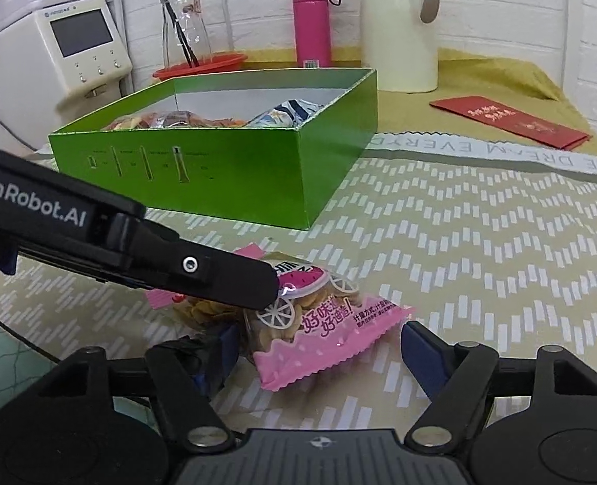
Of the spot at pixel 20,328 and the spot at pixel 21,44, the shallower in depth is the spot at pixel 20,328.
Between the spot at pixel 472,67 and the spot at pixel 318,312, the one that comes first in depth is the spot at pixel 318,312.
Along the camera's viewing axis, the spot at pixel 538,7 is 0.48 m out.
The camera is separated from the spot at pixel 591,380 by 0.06 m.
